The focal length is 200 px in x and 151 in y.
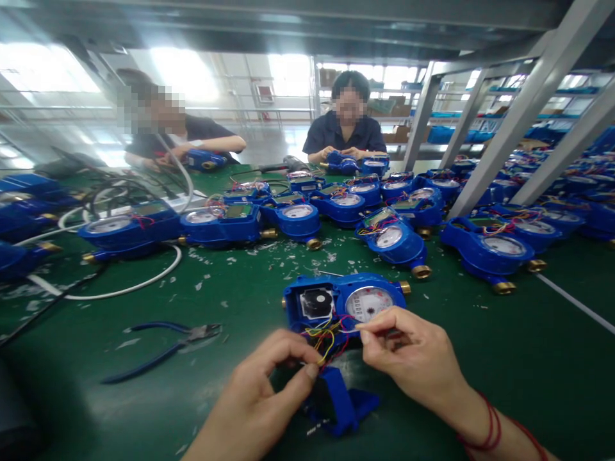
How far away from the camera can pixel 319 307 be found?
0.257 meters

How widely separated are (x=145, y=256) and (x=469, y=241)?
652mm

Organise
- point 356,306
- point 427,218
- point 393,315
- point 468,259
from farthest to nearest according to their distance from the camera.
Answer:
point 427,218
point 468,259
point 356,306
point 393,315

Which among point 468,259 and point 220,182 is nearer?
point 468,259

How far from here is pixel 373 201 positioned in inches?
19.89

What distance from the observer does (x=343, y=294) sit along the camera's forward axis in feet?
0.774

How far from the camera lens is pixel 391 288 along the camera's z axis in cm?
22.9

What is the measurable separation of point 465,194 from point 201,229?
548 mm

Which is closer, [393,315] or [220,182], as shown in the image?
[393,315]

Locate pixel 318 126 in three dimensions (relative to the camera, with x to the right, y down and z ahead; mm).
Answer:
(65, -727, 1042)

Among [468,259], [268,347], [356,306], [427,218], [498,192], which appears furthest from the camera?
[498,192]

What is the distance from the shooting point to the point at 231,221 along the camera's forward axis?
1.333 feet

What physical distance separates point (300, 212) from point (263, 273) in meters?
0.181

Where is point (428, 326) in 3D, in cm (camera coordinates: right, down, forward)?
(10.4, 11.1, 15.7)

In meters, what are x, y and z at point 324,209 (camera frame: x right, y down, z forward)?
(0.042, -0.069, 0.479)

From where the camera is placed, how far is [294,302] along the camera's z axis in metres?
0.253

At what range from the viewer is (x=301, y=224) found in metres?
0.411

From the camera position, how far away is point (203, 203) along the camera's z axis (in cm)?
66.9

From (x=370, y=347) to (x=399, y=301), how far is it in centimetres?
8.6

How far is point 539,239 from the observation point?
0.301m

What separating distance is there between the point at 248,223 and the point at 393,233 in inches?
10.96

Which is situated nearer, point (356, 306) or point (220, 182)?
point (356, 306)

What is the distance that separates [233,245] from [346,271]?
10.75 inches
